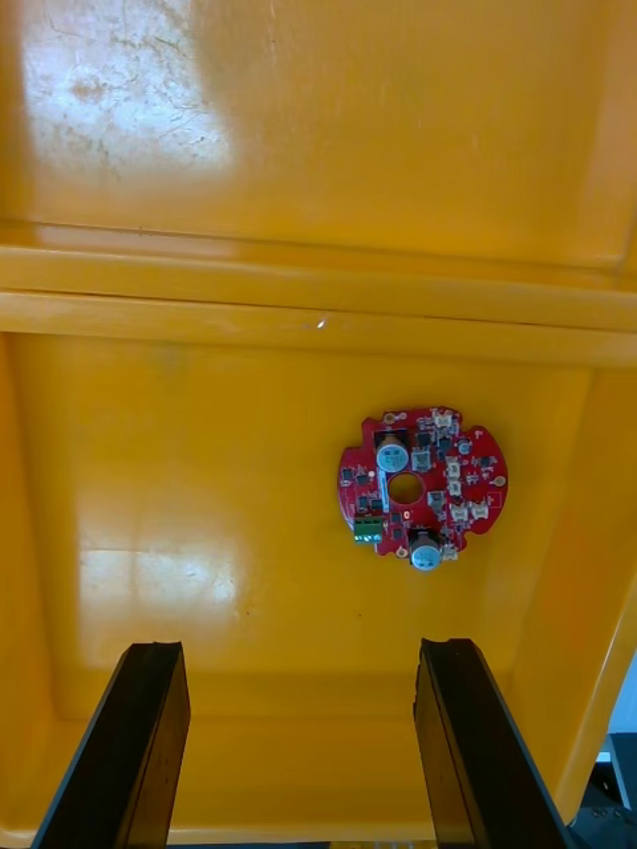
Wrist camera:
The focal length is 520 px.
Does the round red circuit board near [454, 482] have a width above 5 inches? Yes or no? No.
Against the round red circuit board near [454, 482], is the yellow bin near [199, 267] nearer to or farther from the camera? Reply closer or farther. closer
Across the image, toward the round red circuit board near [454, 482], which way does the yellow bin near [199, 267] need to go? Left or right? right
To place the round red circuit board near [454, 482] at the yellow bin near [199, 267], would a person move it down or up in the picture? up
